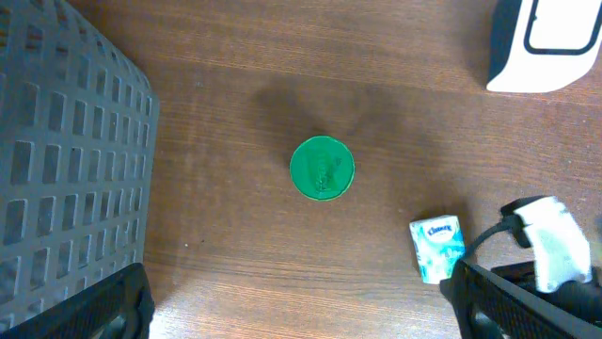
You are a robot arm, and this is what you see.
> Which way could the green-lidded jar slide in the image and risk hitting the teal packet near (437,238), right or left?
Right
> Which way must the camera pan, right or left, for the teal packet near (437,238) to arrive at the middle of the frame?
Right
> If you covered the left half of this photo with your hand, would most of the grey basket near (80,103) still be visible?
No
